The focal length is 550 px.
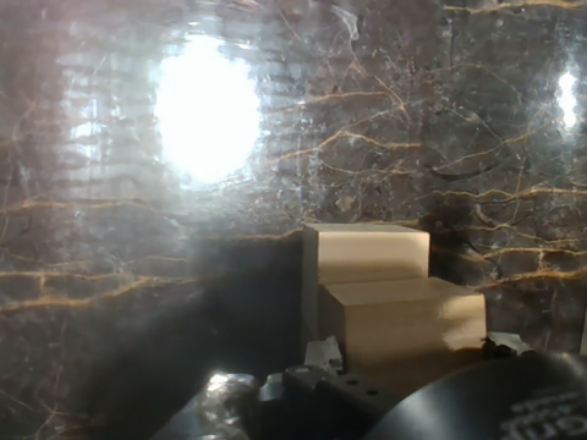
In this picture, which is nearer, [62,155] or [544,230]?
[62,155]

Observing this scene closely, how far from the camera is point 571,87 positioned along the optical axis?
298 millimetres

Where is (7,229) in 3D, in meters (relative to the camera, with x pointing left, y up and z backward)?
(0.133, -0.004, -0.264)

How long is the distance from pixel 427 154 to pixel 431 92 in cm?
3.2

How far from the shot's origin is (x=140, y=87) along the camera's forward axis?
0.268m

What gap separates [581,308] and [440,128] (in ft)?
0.431

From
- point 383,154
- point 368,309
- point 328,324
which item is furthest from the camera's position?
point 383,154

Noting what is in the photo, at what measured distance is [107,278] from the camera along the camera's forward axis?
0.272m

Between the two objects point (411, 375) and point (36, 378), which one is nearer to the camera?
point (411, 375)

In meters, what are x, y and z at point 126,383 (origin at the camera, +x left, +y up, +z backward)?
(0.082, -0.081, -0.277)

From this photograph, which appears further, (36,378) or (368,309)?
(36,378)

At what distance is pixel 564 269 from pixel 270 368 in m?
0.171

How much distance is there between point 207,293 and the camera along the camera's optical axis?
0.916ft

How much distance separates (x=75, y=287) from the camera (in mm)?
270

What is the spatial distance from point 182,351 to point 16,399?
0.080 m

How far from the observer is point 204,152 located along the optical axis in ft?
0.899

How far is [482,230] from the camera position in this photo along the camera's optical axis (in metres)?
0.297

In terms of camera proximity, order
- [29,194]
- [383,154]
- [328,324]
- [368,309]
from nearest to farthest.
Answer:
[368,309] → [328,324] → [29,194] → [383,154]

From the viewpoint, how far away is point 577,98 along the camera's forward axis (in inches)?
11.78

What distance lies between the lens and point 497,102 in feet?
0.961

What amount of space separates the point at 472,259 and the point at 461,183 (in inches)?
1.64

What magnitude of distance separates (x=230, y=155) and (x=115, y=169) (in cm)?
5.5

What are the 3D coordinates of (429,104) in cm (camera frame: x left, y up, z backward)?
(-7.1, 6.0, -28.8)
